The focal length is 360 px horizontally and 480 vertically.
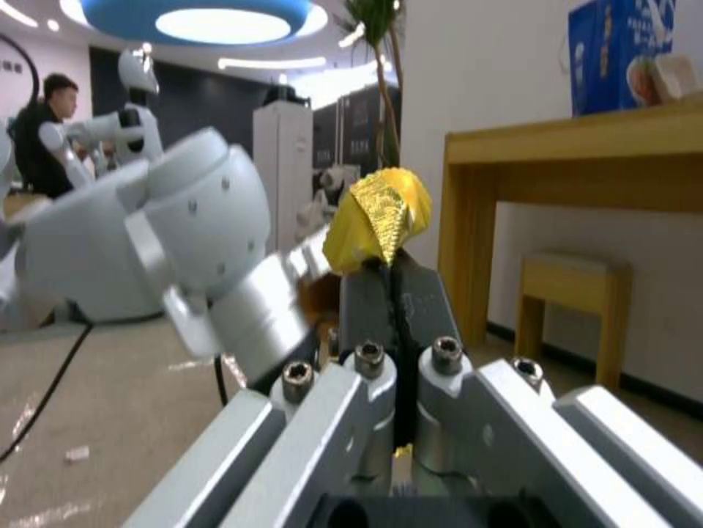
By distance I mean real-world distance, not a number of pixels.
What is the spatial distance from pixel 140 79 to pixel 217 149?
250.2 cm

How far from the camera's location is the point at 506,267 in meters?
2.022

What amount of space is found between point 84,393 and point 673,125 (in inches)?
80.20

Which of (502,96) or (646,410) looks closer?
(646,410)

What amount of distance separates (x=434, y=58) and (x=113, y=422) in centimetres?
232.3

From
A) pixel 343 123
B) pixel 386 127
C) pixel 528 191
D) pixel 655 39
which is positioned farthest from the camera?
pixel 343 123

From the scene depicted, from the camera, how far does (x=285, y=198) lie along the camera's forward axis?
9.340ft

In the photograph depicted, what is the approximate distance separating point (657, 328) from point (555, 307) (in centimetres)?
40.8

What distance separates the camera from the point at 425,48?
249.0 cm

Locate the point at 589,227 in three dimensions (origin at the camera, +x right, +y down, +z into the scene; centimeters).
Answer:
(110.2, -12.6, 164.4)

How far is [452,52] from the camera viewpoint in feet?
7.462

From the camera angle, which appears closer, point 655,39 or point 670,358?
point 655,39

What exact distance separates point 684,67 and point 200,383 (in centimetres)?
193.0

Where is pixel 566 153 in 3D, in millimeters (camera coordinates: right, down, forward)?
(738, -284, 1221)

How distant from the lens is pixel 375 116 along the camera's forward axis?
3634mm

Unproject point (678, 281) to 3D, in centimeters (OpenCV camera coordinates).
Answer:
(127.3, 5.0, 138.5)

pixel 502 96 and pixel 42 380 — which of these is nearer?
pixel 42 380

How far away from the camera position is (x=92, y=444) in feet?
3.468

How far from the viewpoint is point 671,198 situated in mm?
1297

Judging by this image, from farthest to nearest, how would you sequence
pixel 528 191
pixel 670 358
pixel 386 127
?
pixel 386 127
pixel 528 191
pixel 670 358

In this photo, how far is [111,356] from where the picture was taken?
5.492ft

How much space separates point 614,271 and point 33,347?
8.534ft

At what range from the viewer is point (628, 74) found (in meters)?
1.164
